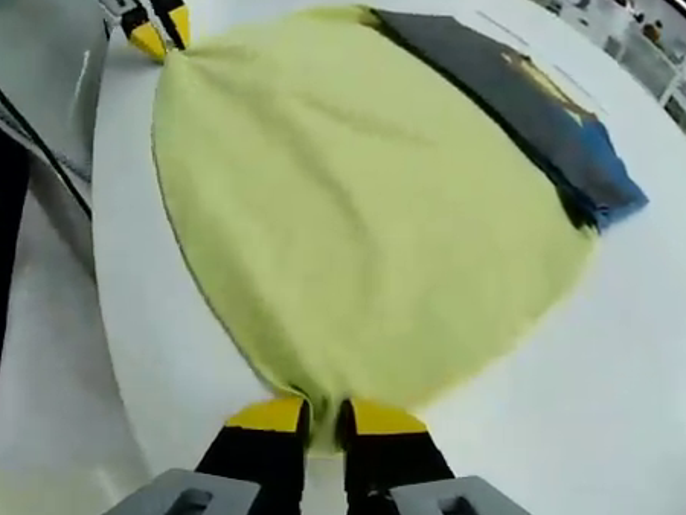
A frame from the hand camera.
Not the pixel distance, the real one: how far is point 487,108 from point 273,227? Answer in inches.
Answer: It's about 8.0 inches.
hey which is further back, point 189,137 or point 273,227
Answer: Point 189,137 is further away.
In terms of depth, which comes first from the camera: point 127,249 or point 487,108?
Answer: Should be point 127,249.
In this picture, how far from the camera is point 384,232? Answer in inches.
Answer: Close to 6.1 inches.
Estimate depth: point 320,299. Answer in inches.
Answer: Estimated at 5.4 inches.
How far back from the lens is point 499,427? Answer in inches.
Answer: Estimated at 4.6 inches.
